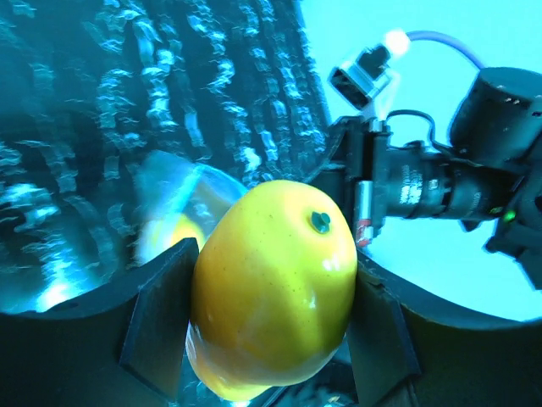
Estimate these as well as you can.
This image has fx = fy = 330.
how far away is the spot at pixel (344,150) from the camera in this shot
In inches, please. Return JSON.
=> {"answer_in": 10.2}
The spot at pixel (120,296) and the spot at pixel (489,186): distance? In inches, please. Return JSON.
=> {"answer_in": 10.8}
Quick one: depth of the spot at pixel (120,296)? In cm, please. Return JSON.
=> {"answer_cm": 8.2}
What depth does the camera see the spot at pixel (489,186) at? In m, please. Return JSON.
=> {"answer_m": 0.256}
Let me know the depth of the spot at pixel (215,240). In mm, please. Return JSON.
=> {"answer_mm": 117}
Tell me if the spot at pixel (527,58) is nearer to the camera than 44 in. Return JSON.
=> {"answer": true}
